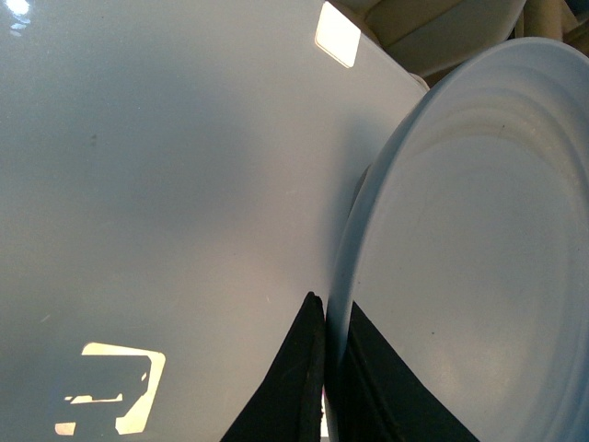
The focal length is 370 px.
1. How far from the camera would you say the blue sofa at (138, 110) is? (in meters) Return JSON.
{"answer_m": null}
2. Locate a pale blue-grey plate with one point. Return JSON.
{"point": [479, 258]}
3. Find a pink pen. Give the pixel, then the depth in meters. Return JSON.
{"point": null, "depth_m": null}
